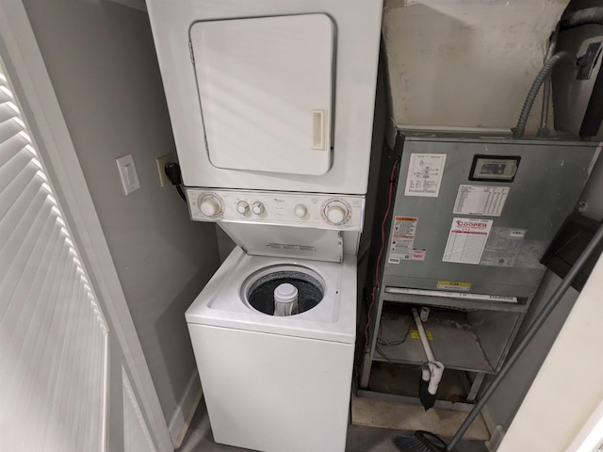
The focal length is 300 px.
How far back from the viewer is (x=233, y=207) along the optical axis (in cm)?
126

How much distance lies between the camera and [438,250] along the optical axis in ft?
4.05

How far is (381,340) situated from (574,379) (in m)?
1.11

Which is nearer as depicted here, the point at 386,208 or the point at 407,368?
the point at 386,208

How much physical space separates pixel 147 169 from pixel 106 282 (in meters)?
0.51

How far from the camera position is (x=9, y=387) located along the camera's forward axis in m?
0.58

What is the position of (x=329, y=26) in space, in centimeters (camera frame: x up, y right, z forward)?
(60, 8, 89)

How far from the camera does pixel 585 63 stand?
108 centimetres

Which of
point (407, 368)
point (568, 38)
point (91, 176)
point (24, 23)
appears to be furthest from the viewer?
point (407, 368)

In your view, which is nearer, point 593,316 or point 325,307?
point 593,316

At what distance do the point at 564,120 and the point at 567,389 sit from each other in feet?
3.62

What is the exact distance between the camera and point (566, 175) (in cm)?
103

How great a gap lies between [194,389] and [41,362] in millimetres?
1397

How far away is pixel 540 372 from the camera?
0.72 m

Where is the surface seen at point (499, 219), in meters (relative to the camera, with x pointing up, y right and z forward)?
(0.02, 0.76, 1.13)

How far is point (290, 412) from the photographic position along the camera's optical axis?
1424 mm

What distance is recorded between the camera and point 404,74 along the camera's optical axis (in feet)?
3.85

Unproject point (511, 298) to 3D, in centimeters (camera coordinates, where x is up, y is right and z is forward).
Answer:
(-32, 93, 131)

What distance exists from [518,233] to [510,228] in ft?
0.14

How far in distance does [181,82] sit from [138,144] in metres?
0.36

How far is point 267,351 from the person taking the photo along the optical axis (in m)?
1.27

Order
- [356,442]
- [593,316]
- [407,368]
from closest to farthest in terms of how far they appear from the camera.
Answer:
[593,316], [356,442], [407,368]

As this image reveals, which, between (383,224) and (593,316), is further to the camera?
(383,224)
